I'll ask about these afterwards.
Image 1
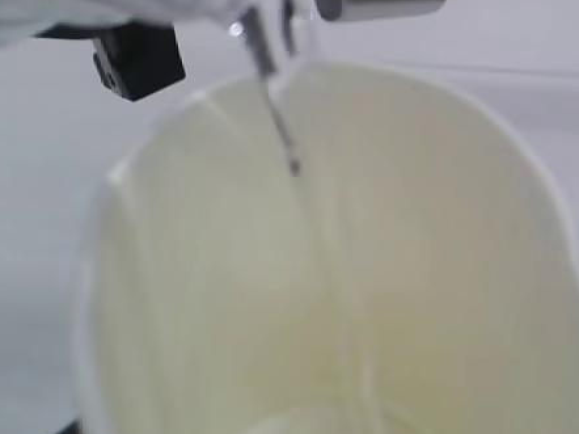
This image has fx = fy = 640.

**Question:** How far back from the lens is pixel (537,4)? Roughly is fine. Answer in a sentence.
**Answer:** In this image, the depth of pixel (537,4) is roughly 46 centimeters.

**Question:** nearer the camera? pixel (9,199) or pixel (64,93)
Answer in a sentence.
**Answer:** Of pixel (9,199) and pixel (64,93), the camera is closer to pixel (9,199).

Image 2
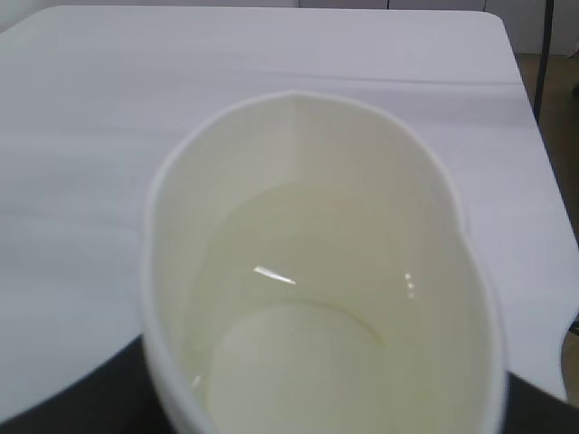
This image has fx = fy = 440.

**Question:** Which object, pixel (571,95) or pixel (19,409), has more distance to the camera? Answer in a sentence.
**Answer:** When pixel (571,95) and pixel (19,409) are compared by camera distance, the farther is pixel (571,95).

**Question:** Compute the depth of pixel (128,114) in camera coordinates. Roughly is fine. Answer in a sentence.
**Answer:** From where the picture was taken, pixel (128,114) is about 37 centimeters away.

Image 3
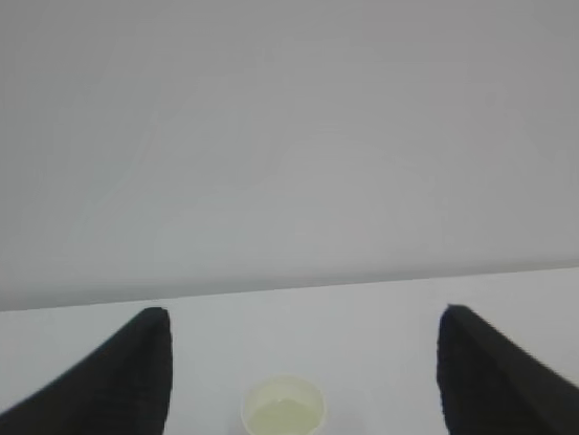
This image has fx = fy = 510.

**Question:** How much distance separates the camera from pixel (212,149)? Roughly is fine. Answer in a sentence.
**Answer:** Pixel (212,149) lies at roughly 60 centimeters from the camera.

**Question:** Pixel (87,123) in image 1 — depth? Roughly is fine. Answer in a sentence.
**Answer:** Seen from the camera, pixel (87,123) in image 1 lies at a depth of 38 centimeters.

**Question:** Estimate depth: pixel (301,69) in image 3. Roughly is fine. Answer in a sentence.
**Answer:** The scene depth at pixel (301,69) in image 3 is 56 centimeters.

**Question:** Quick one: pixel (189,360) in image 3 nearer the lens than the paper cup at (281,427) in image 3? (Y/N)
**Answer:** N

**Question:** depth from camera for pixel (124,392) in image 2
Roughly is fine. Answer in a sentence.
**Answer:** The estimated depth of pixel (124,392) in image 2 from the camera is 7 centimeters.

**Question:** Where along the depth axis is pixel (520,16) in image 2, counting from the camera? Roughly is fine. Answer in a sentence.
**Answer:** Pixel (520,16) in image 2 sits 158 centimeters from the camera.

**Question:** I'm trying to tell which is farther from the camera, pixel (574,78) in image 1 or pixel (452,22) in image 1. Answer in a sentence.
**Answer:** Looking at pixel (574,78) in image 1 and pixel (452,22) in image 1, the one further back is pixel (452,22) in image 1.

